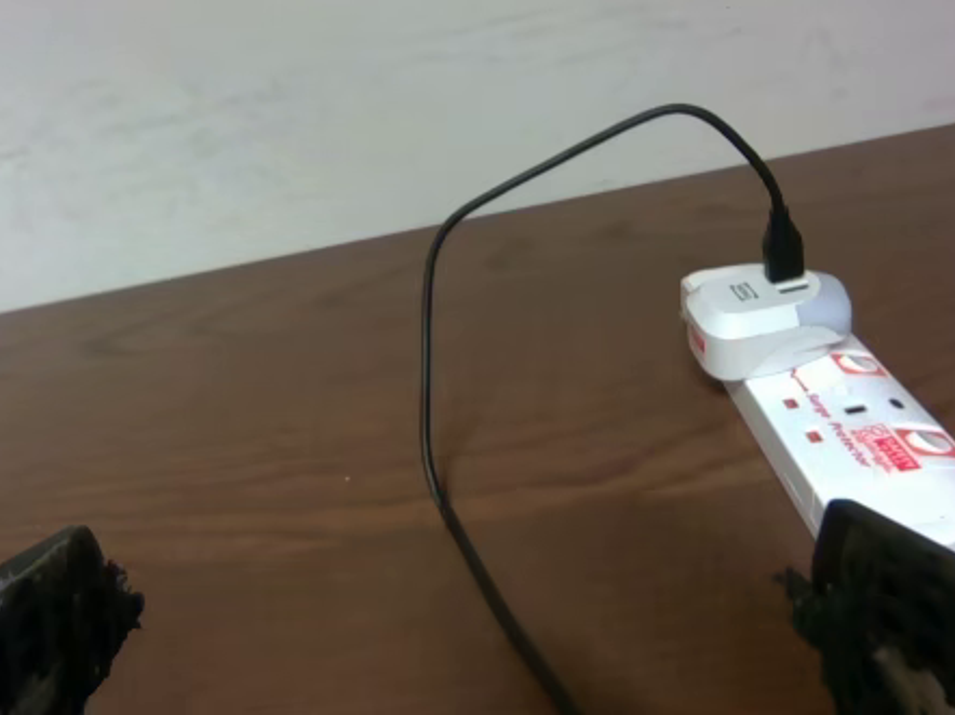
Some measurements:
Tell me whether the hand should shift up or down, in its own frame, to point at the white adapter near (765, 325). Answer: Go down.
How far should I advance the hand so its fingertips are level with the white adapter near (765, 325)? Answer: Roughly 8.5 in.
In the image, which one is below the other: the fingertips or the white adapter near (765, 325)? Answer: The fingertips appear below the white adapter near (765, 325) in the image.
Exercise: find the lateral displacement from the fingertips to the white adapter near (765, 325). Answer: That's 5.7 in right.
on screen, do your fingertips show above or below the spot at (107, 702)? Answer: The fingertips appear above the spot at (107, 702) in the photo.
